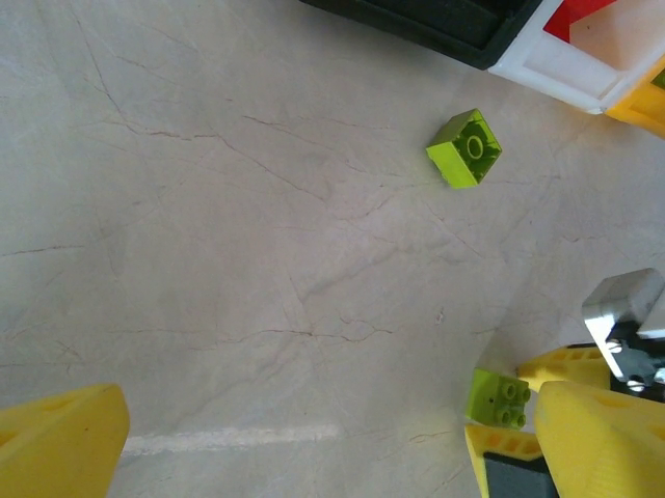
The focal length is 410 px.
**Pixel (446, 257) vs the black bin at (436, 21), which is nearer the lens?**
the black bin at (436, 21)

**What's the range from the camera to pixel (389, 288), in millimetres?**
~228 mm

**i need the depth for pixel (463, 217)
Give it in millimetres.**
~258 mm

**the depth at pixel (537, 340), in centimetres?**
~29.9 cm

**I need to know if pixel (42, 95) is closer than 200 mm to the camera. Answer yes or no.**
yes

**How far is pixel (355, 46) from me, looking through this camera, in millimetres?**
~216 mm

